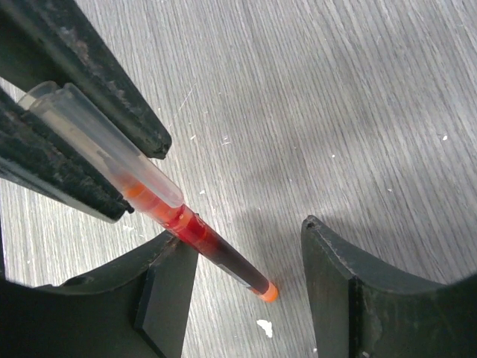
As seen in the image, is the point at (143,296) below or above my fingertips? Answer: below
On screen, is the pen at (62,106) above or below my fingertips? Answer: above
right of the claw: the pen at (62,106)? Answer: no
